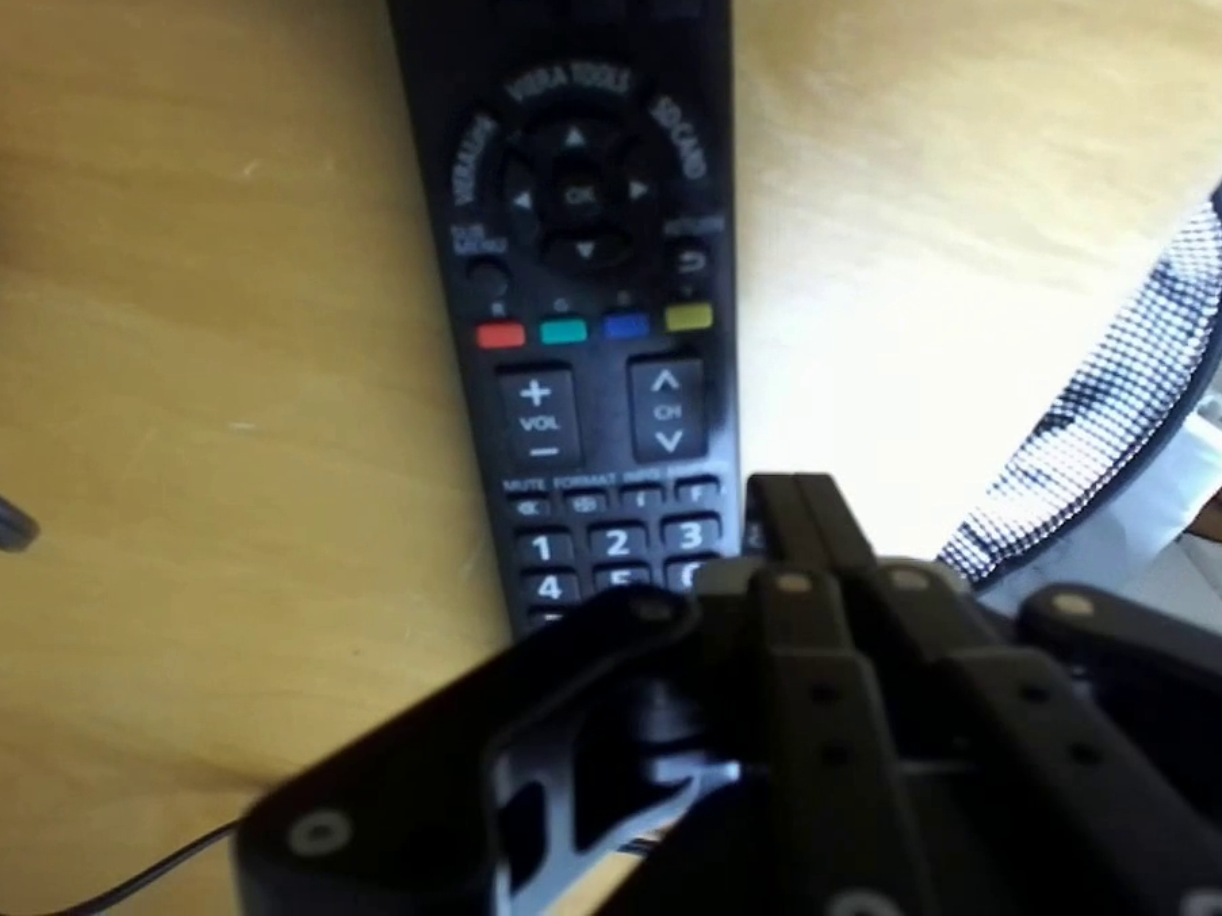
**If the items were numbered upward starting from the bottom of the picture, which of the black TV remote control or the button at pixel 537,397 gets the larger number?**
the black TV remote control

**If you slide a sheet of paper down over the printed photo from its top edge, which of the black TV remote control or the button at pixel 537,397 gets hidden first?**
the black TV remote control

